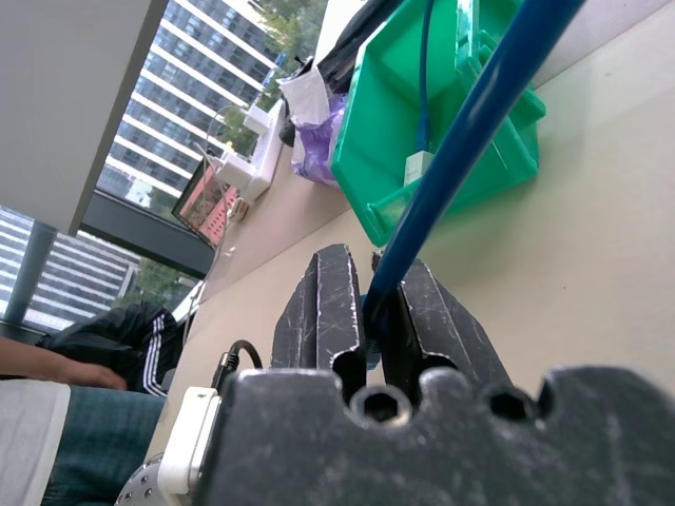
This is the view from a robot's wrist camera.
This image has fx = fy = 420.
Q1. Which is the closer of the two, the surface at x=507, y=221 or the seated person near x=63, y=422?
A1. That's the surface at x=507, y=221.

